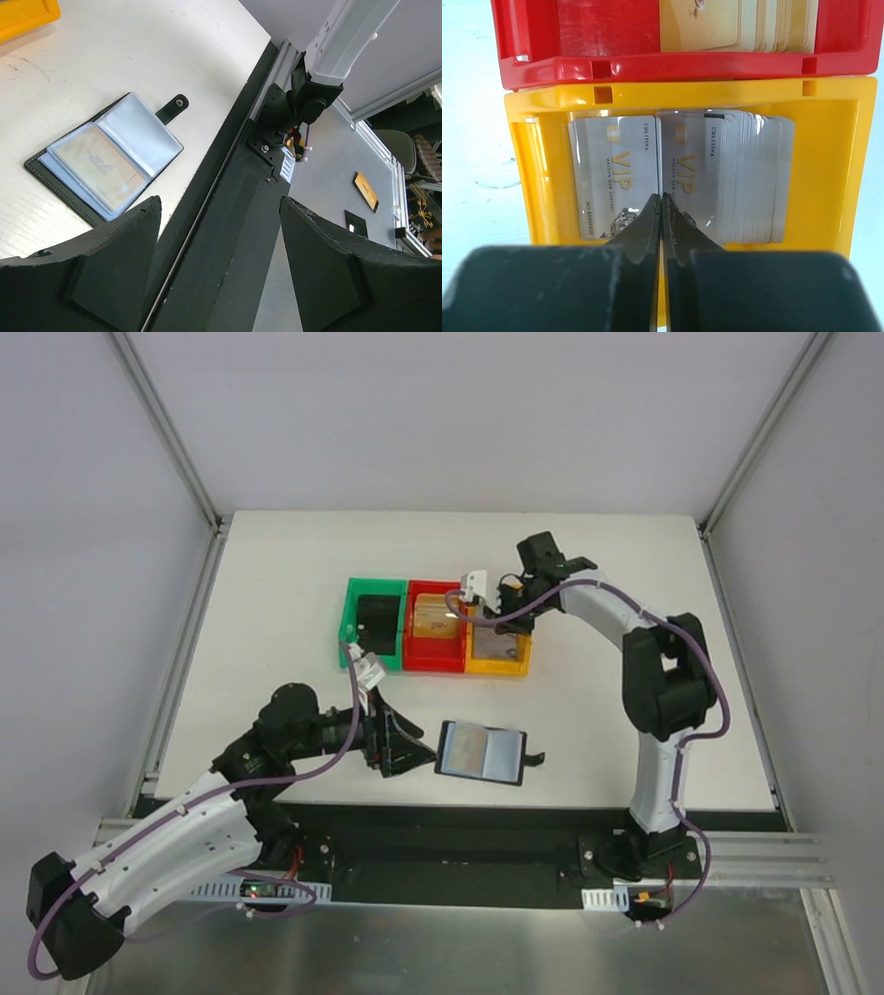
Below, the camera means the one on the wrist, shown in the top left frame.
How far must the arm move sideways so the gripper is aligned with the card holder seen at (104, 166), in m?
From here, 0.129 metres to the left.
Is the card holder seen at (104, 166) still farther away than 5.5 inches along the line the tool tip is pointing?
no
